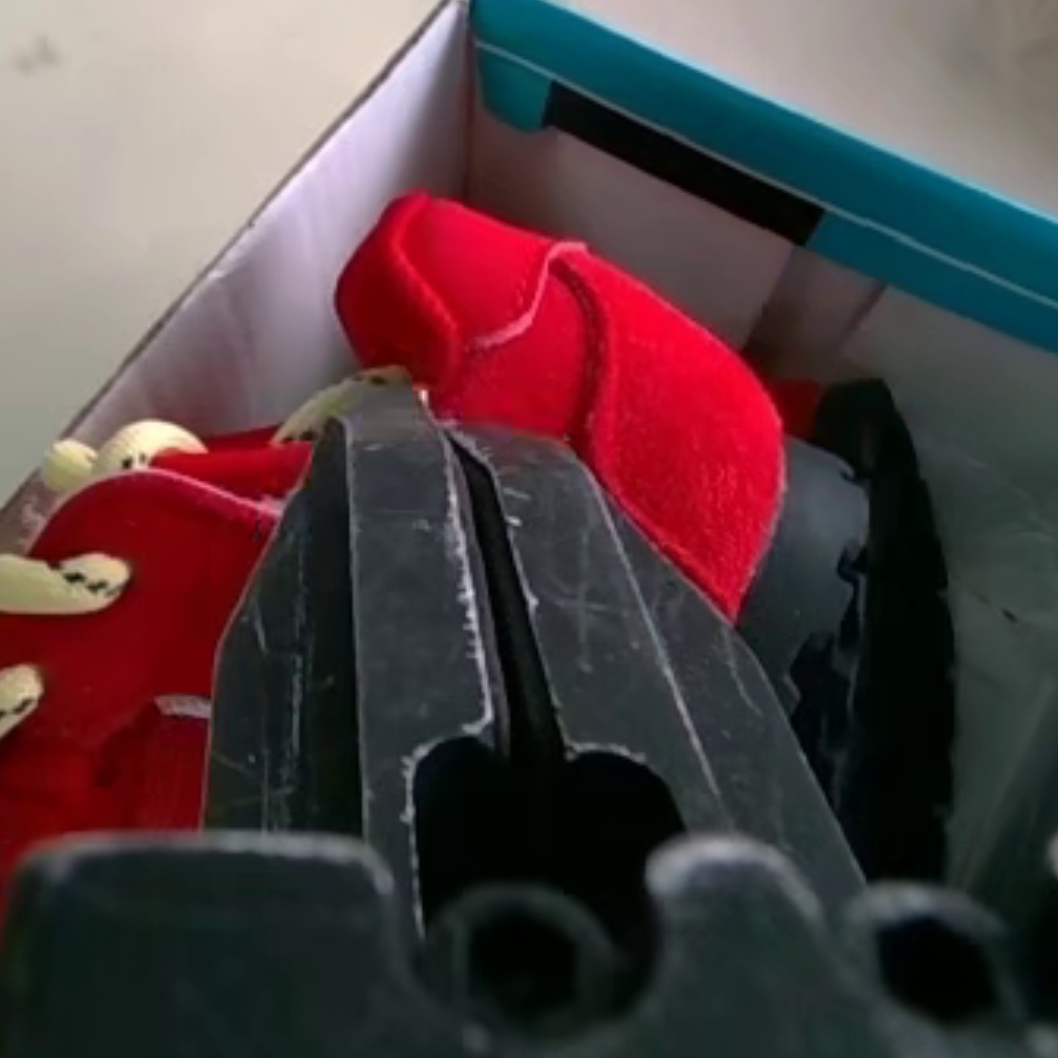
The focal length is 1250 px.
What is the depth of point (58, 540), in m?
0.137
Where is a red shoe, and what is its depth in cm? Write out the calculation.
Pixel: (565, 354)
Endpoints: (370, 233), (773, 508)
Size in pixels = sqrt((773 - 370)^2 + (508 - 233)^2) = 488 px
Real size ≈ 5.5 cm
Distance = focal length * real size / size in pixels = 1250 * 5.5 / 488 = 14.1 cm
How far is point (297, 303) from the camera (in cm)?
17.0
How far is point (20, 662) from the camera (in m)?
0.135
